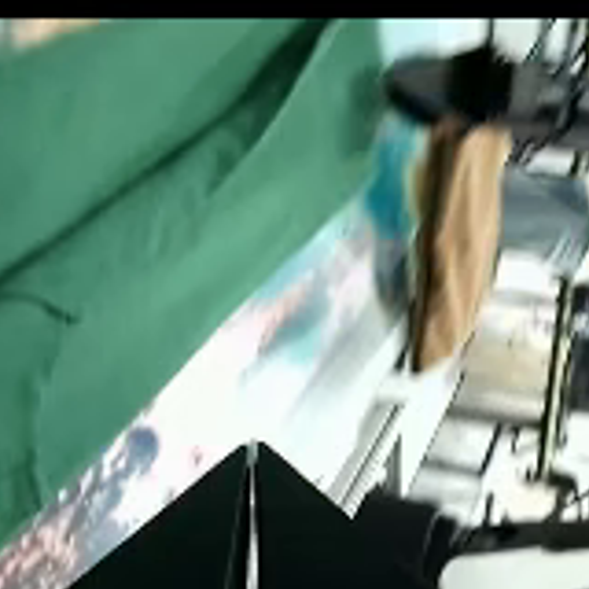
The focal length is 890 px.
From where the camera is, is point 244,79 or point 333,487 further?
point 333,487

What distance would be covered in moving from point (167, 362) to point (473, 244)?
556 mm

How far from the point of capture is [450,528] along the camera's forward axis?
0.787 meters

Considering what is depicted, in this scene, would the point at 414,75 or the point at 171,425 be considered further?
the point at 414,75

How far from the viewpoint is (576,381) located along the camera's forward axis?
9.997 feet

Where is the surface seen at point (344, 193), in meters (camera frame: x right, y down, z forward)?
(0.036, -0.074, 0.657)

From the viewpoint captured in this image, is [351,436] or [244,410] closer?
[244,410]

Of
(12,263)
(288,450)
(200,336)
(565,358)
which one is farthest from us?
(565,358)

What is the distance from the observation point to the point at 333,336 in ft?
2.406

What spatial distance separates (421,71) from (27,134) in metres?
0.424

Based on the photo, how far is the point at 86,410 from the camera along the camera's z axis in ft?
1.209

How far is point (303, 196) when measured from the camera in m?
0.581

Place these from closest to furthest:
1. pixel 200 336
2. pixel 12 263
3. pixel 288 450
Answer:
pixel 12 263, pixel 200 336, pixel 288 450

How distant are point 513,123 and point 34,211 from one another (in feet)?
1.463

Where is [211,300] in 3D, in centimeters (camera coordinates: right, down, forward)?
(-4.4, 0.3, 47.1)

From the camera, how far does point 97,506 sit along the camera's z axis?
0.426 metres

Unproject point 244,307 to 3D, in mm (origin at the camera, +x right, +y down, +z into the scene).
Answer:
(-31, 8, 556)

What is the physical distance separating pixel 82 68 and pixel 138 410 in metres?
0.157

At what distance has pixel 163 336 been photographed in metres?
0.427

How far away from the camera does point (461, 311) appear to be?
0.974 meters

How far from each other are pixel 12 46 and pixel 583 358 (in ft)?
9.453

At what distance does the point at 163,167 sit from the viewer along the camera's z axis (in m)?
0.411

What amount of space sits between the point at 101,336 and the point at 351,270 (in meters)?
0.405
